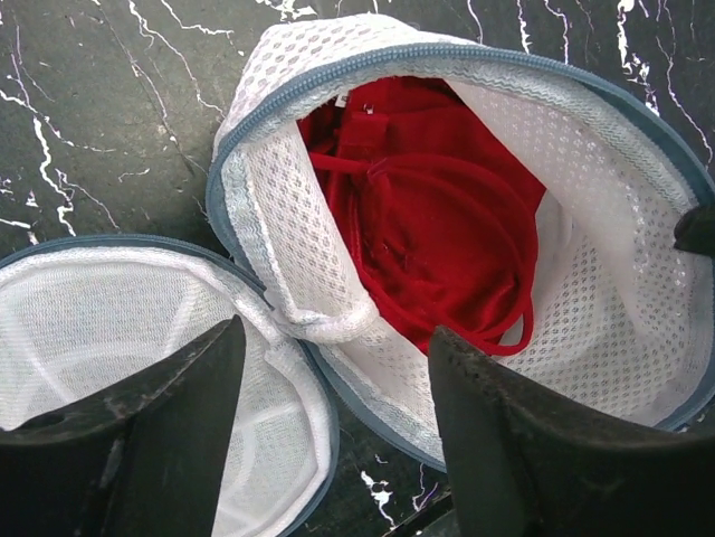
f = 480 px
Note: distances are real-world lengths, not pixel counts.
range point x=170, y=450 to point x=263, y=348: 9.1cm
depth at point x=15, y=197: 18.5cm
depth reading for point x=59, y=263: 16.1cm
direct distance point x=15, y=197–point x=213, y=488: 14.8cm
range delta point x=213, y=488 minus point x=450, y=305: -9.0cm
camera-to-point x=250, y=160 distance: 13.1cm
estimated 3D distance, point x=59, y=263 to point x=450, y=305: 14.9cm
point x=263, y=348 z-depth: 17.7cm
